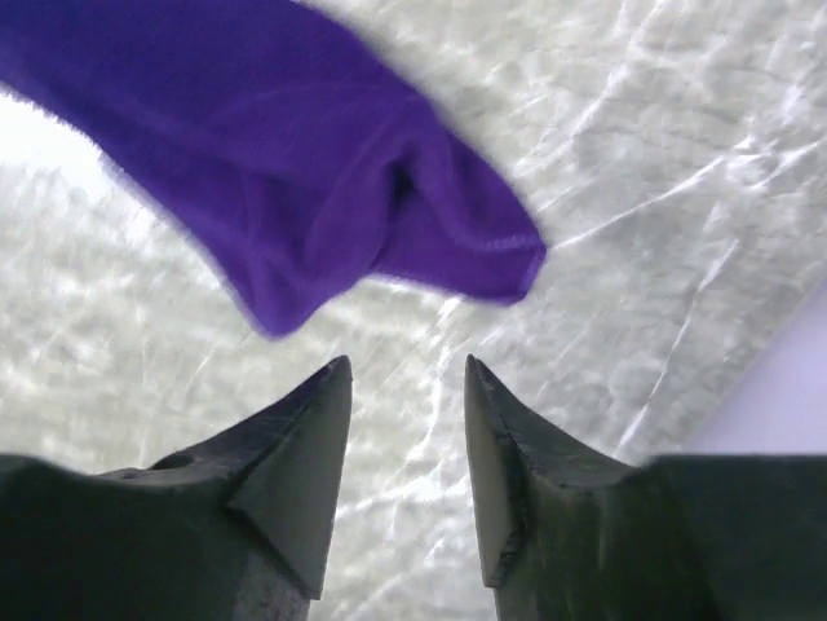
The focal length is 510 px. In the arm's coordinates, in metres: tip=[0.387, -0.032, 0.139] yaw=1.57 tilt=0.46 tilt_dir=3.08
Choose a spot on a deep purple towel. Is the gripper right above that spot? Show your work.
Deep purple towel: at (308, 167)
Where the gripper would land: (408, 244)
Gap right in the image: about -0.048 m
Gap up in the image: about 0.040 m
Image right, in the arm's axes = (cos(yaw), sin(yaw)) = (cos(1.57), sin(1.57)) = (0.001, 1.000)
Image up, in the arm's axes = (-sin(yaw), cos(yaw)) = (-1.000, 0.001)
Move = gap right * image right + gap up * image up = -0.048 * (0.001, 1.000) + 0.040 * (-1.000, 0.001) = (-0.040, -0.048) m
New position = tip + move = (0.387, -0.032) + (-0.040, -0.048) = (0.347, -0.080) m
Length of the move = sqrt((-0.040)^2 + (-0.048)^2) = 0.062 m
Lined up (within 0.02 m)? 0.062 >= 0.02, so no
